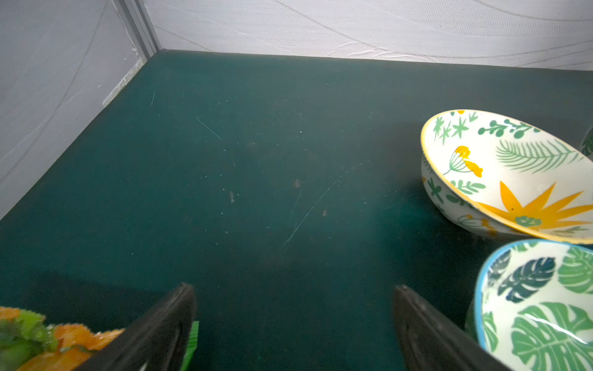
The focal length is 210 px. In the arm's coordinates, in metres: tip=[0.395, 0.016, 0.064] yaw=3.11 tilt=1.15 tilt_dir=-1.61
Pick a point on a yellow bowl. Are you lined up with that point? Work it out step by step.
Yellow bowl: at (507, 181)
Spot straight below the gripper: (292, 316)
Error right in the picture ~ 0.193 m
Error up in the picture ~ 0.094 m
Picture right, in the arm's axes = (cos(yaw), sin(yaw)) = (cos(3.11), sin(3.11)) = (-1.000, 0.032)
Picture up, in the arm's axes = (-sin(yaw), cos(yaw)) = (-0.032, -1.000)
Move = error right * picture right + error up * picture up = 0.193 * (-1.000, 0.032) + 0.094 * (-0.032, -1.000) = (-0.196, -0.088) m
Target = tip + move = (0.395, 0.016) + (-0.196, -0.088) = (0.199, -0.072) m
Distance to move = sqrt((-0.196)**2 + (-0.088)**2) = 0.215 m
Lined up (within 0.02 m)? 0.215 >= 0.02, so no
